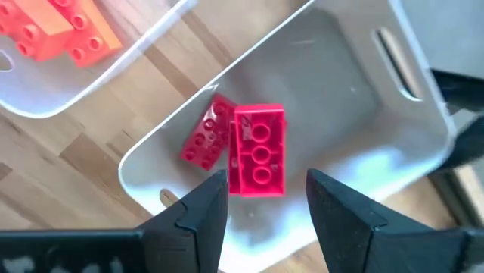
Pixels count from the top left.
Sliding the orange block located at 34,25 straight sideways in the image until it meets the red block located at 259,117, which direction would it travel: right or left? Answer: right
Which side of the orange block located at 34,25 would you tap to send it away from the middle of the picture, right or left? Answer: right
